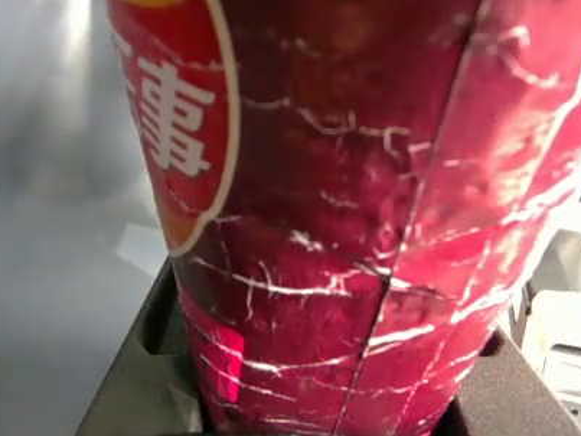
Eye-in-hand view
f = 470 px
The surface at (20, 389): more than 10 cm from the lens or not? Format: JSON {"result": true}
What's the distance from my viewpoint to the surface at (25, 347)? (in cm) No need to be exact. Format: JSON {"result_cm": 19}
Out of the surface at (333, 363) and the surface at (114, 267), which one is the farther away? Format: JSON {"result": "surface at (114, 267)"}
